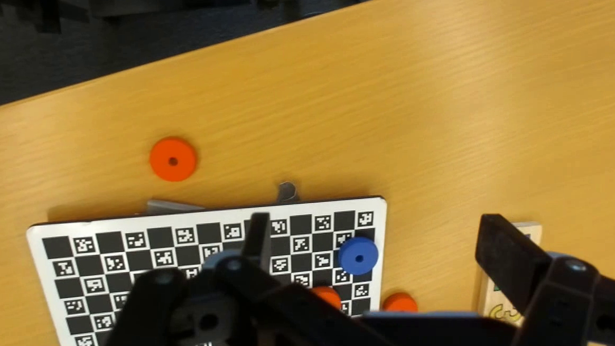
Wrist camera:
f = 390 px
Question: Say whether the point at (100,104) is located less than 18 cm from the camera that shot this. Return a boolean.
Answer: false

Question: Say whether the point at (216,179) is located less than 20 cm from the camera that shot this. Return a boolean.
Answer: false

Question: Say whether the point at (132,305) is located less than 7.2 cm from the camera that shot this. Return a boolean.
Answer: false

